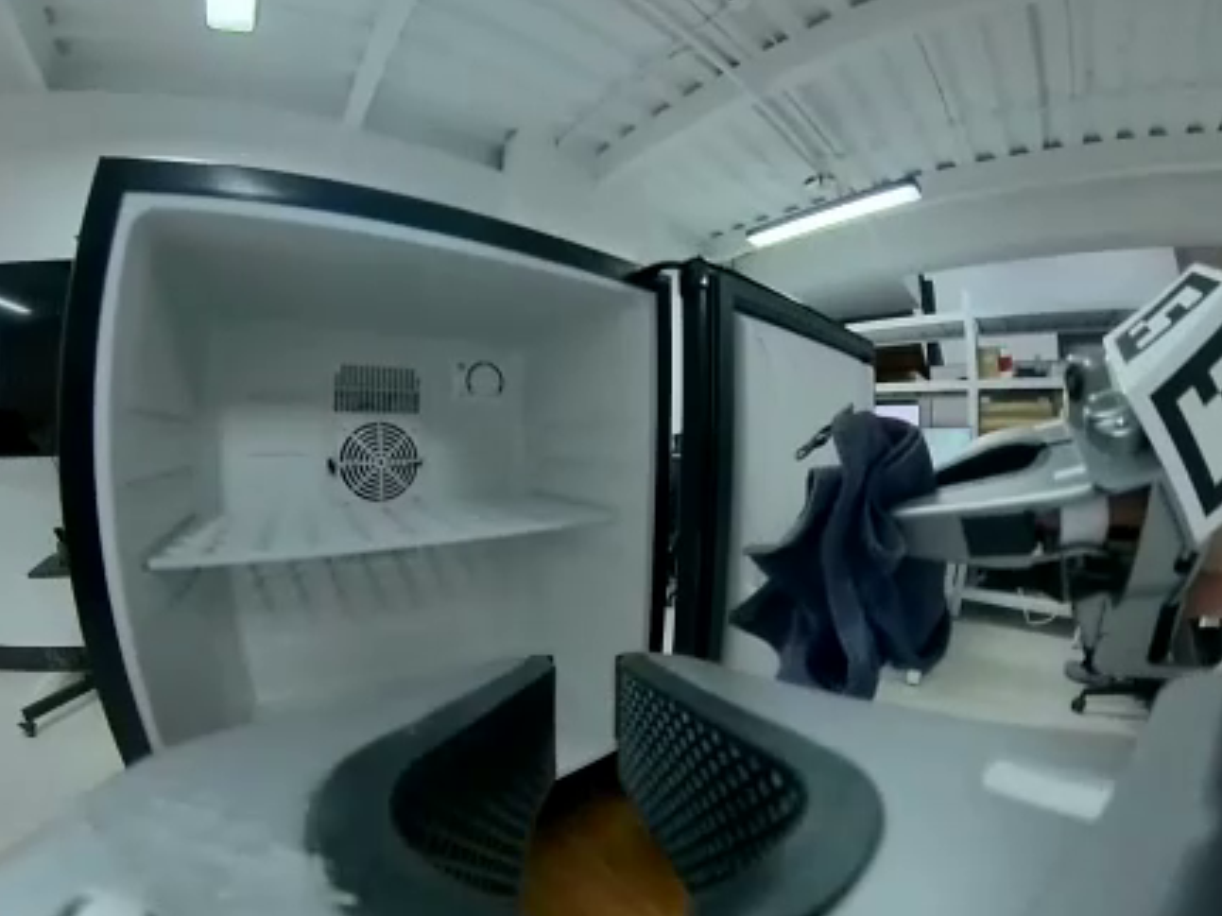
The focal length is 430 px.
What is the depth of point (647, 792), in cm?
9.4
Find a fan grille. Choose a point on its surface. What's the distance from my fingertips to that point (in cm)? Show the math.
Where the fingertips would meet: pixel (604, 639), depth ≈ 11.0 cm
Fan grille: pixel (381, 460), depth ≈ 41.4 cm
Forward = object depth - fingertip depth = 41.4 - 11.0 = 30.4 cm
Right of the fingertips ≈ -20.6 cm
Down from the fingertips ≈ -3.5 cm
Straight-line distance = √(forward² + right² + down²) = √(30.4² + (-20.6)² + (-3.5)²) = 36.9 cm
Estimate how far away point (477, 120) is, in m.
2.150
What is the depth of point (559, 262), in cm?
30.3
